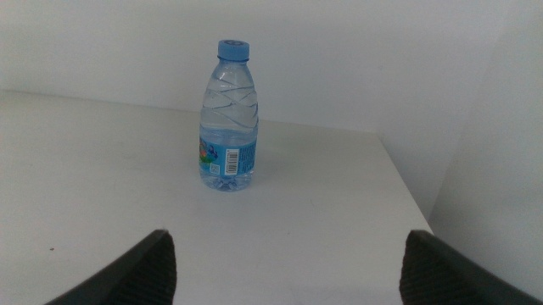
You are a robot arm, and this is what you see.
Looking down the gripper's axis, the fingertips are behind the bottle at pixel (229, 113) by 304 millimetres.
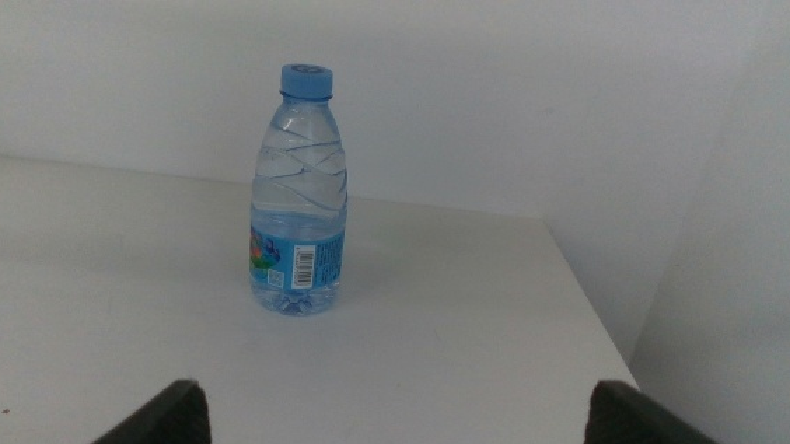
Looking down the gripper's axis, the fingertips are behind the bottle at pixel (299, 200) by 304 millimetres.
